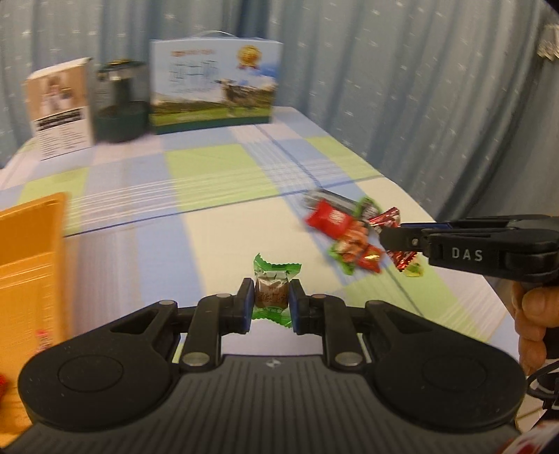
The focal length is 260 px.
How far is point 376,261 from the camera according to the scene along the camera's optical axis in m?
0.303

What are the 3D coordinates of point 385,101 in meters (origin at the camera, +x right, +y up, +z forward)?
(0.397, 0.421, 0.787)

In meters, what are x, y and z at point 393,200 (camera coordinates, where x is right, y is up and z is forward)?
(0.215, 0.037, 0.431)

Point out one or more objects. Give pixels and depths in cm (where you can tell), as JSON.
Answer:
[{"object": "orange basket", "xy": [31, 250]}, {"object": "small white box", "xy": [59, 108]}, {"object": "green-wrapped candy", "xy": [274, 291], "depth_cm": 14.2}, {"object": "dark green appliance", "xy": [121, 104], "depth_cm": 42.3}]

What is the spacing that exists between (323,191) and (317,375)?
34.7 centimetres

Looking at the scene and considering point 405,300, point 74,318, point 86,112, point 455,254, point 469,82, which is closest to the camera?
point 455,254

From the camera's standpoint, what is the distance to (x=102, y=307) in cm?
21.5

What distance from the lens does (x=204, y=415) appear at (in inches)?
1.60

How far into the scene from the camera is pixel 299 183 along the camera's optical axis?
1.384 feet

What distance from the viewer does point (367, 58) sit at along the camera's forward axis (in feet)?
2.227

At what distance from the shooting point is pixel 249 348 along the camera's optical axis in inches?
8.54

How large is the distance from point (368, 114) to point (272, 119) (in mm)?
392

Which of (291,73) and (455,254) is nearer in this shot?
(455,254)

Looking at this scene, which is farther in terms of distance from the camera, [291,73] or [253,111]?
[291,73]

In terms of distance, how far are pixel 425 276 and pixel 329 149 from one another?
0.339 m

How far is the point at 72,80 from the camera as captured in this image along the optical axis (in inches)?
13.03

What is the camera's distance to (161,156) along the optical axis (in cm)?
43.3

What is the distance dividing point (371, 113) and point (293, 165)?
0.532m
